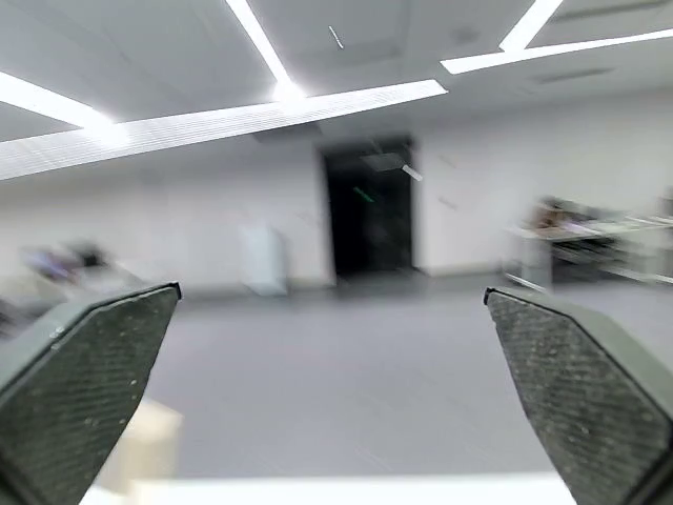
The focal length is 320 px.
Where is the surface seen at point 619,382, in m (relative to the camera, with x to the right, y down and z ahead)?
(0.047, 0.018, 0.052)

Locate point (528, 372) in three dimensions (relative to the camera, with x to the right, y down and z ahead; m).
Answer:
(0.045, 0.024, 0.075)

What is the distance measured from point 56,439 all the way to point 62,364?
0.039ft

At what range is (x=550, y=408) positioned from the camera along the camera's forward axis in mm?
67

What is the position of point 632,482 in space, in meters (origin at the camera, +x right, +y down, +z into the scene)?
(0.047, 0.033, 0.049)

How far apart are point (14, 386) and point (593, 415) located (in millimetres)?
93

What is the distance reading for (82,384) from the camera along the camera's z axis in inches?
2.28

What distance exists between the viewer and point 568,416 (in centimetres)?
6.1

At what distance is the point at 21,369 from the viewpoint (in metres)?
0.047

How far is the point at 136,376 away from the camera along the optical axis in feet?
0.245

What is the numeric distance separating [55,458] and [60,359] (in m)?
0.016

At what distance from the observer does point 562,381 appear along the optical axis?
0.209 feet

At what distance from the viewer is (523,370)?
77 millimetres

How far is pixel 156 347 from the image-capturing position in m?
0.084

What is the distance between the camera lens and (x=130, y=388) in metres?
0.073
